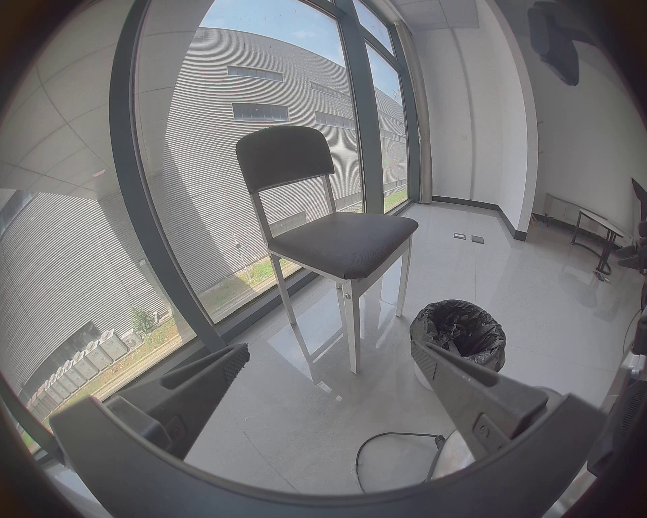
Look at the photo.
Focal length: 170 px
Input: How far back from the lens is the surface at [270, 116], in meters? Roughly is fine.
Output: Approximately 0.71 m.
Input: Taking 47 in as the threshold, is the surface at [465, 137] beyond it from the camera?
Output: yes
